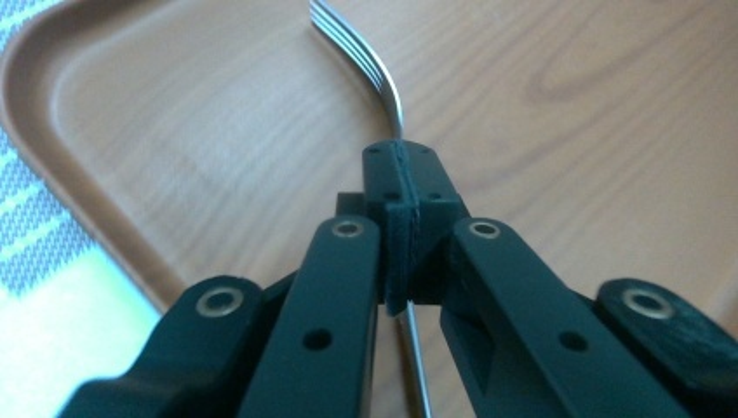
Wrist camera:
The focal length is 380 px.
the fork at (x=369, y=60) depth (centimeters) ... 14.8
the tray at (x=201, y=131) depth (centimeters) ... 13.3
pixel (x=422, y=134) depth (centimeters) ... 15.3
